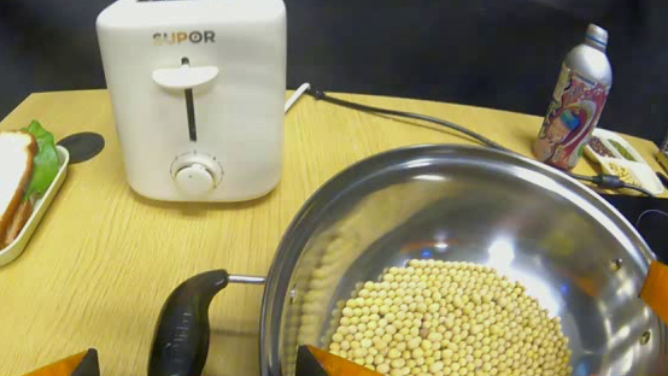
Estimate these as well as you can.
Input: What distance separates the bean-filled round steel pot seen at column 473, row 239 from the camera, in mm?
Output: roughly 263 millimetres
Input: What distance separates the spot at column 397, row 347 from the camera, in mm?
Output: roughly 194 millimetres
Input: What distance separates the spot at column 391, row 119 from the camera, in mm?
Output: roughly 421 millimetres
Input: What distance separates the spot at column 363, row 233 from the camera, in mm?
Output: roughly 223 millimetres
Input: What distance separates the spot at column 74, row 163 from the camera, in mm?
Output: roughly 275 millimetres
